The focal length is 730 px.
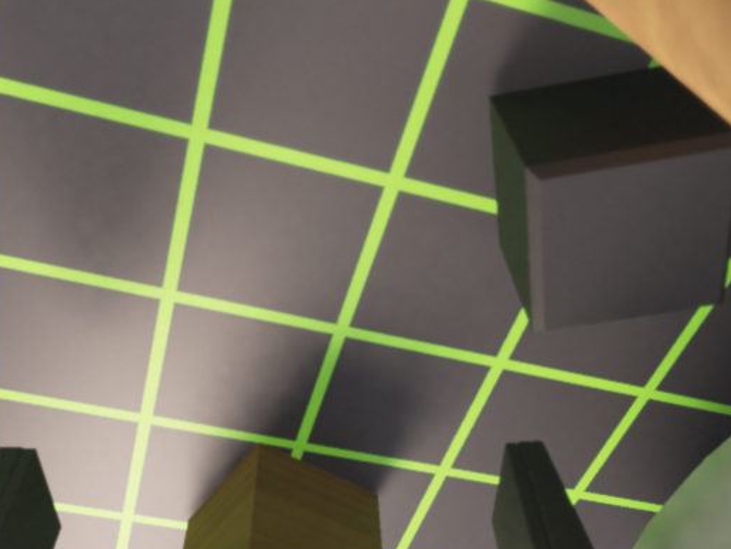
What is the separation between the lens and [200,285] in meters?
0.135

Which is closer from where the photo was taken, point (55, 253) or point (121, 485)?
point (55, 253)

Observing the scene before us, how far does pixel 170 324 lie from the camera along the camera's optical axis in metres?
0.140

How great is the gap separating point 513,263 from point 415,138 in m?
0.026

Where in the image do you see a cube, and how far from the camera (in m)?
[614, 197], 0.096 m

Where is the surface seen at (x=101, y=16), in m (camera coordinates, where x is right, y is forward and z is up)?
(-0.039, 0.107, 0.038)

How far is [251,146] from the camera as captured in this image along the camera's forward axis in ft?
0.392

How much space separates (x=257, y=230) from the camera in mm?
129

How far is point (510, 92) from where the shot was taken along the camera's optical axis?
4.52 inches

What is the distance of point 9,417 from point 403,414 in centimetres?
8.3

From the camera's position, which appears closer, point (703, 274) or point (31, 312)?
point (703, 274)

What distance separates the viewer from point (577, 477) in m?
0.171

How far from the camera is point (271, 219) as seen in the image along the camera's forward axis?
0.128 m

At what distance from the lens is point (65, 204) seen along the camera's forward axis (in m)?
0.124

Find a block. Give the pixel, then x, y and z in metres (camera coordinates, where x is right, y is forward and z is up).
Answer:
[282, 539], at (-0.016, 0.144, -0.052)

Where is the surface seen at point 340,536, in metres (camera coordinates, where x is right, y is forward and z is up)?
(-0.005, 0.154, -0.055)

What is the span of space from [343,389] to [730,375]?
0.266 ft

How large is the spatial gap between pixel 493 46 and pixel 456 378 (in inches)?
2.70
